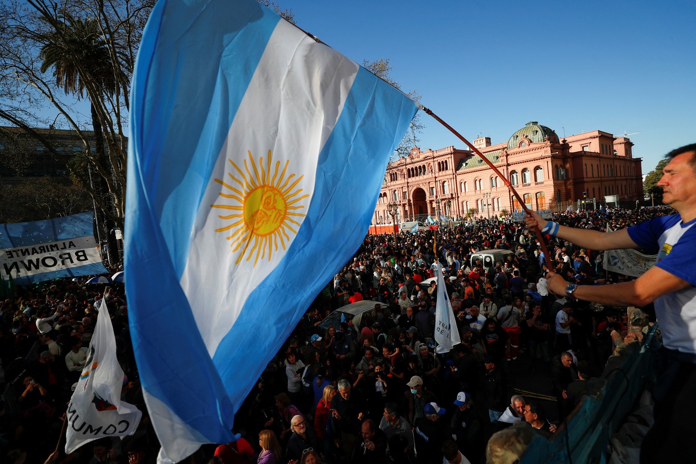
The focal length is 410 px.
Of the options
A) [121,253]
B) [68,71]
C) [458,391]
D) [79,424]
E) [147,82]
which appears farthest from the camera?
[121,253]

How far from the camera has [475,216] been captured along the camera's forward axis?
65.7 metres

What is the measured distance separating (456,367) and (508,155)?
61675 mm

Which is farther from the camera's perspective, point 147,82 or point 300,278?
point 300,278

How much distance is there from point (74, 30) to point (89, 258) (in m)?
7.83

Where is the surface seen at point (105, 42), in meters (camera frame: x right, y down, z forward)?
(-7.54, -5.91, 12.61)

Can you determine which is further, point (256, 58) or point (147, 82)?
point (256, 58)

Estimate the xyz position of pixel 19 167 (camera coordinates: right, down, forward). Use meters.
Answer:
(-12.51, -2.44, 15.44)

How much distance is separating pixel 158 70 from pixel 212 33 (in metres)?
0.45

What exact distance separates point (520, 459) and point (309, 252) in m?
1.67

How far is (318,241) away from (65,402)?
7.70 metres

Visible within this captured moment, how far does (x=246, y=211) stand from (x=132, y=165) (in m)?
0.72

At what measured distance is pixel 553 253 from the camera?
16156 mm

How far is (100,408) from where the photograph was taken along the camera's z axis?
4.61 m

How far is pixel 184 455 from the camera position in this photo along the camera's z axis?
1.91 m

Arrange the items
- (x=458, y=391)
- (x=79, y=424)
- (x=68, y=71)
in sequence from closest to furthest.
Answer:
(x=79, y=424) < (x=458, y=391) < (x=68, y=71)

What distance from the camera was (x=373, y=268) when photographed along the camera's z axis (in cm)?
1903

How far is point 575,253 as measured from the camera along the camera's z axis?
14.6m

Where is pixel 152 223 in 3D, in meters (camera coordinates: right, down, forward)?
(-0.97, -0.04, 2.02)

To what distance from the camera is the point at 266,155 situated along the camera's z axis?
8.71 ft

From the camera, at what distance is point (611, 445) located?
96.5 inches

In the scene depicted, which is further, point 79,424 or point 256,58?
point 79,424

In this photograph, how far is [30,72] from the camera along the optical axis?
12.8 meters
